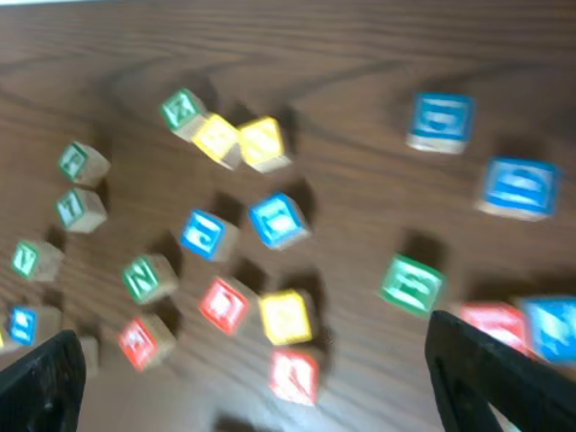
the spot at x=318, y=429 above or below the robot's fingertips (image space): Below
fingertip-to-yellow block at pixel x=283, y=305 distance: 19 centimeters
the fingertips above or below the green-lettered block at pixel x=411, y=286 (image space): Below
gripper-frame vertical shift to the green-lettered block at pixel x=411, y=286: Down: 7 centimeters
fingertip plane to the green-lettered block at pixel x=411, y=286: 14 centimeters
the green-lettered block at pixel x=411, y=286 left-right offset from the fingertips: Right: 11 centimeters
